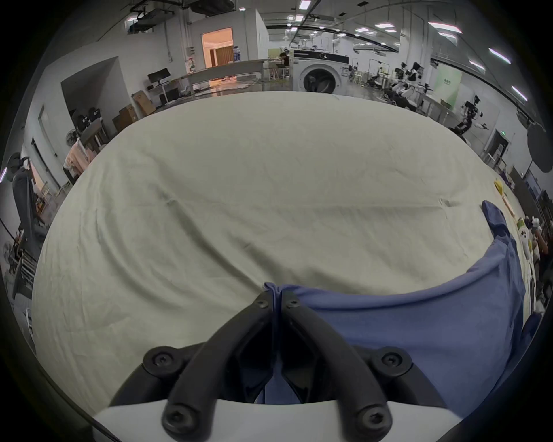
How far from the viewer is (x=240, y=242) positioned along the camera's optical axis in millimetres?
132

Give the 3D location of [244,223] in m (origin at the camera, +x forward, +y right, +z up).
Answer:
(0.142, -0.029, -0.002)

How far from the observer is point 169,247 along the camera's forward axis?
12.8 cm

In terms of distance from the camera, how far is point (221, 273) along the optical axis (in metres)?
0.118

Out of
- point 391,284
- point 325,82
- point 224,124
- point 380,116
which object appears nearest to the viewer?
point 391,284

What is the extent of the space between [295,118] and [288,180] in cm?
20.2

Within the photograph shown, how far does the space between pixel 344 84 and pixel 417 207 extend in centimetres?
190.7

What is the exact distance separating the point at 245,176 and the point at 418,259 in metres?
0.204

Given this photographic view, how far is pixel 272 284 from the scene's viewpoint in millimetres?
115

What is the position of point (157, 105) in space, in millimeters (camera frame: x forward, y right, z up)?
(3384, -3833, 3710)

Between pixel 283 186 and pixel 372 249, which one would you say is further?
pixel 283 186

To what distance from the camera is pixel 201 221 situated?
0.470 feet

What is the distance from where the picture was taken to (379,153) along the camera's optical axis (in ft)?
0.715

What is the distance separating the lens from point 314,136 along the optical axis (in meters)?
0.237

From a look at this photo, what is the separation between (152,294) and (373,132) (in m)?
0.428

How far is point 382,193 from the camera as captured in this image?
0.166 metres

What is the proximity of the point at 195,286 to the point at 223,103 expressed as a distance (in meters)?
0.520

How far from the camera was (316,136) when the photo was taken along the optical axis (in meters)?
0.237

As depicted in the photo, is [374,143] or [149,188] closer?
[149,188]

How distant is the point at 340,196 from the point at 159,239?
18.7 centimetres

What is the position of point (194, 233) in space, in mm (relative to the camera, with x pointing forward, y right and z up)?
(135, -74, -11)

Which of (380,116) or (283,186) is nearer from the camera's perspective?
(283,186)

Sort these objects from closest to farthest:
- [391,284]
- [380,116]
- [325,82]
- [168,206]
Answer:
[391,284] → [168,206] → [380,116] → [325,82]
